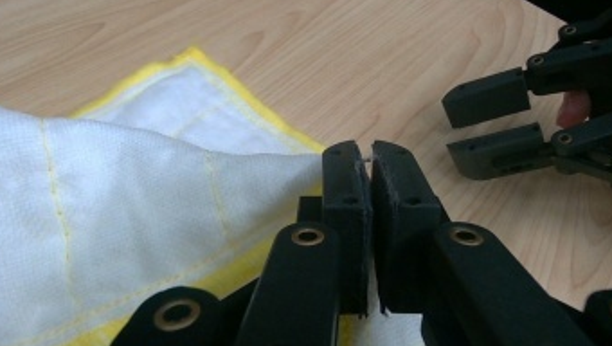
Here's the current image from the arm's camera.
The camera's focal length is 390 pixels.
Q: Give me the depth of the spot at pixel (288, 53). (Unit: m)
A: 0.24 m.
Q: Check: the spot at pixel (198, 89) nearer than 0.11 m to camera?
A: No.
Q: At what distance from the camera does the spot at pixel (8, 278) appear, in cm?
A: The camera is 14 cm from the spot at pixel (8, 278).
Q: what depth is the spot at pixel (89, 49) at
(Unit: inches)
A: Approximately 9 in.
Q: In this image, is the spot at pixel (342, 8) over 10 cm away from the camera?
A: Yes.
